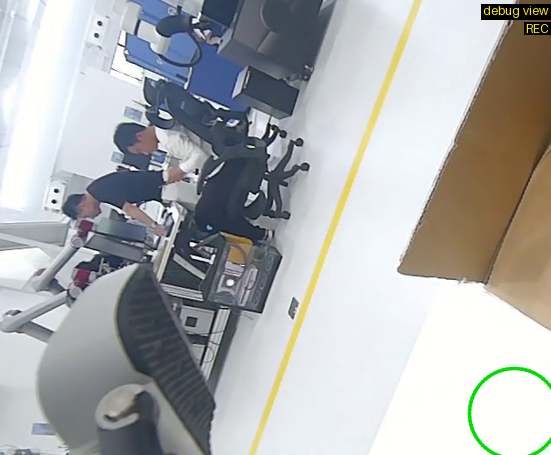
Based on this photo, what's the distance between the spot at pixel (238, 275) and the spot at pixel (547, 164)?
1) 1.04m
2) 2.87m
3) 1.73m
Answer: 2)
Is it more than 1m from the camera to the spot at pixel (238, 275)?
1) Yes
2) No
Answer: 1)
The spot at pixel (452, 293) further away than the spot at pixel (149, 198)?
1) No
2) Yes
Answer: 1)
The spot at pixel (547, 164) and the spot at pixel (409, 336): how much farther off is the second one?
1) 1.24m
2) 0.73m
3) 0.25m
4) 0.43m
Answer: 1)
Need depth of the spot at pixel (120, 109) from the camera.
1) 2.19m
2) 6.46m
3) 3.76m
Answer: 2)
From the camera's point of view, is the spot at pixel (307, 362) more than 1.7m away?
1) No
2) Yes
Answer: 2)
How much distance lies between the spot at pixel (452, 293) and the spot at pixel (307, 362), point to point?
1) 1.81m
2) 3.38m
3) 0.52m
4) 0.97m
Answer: 1)
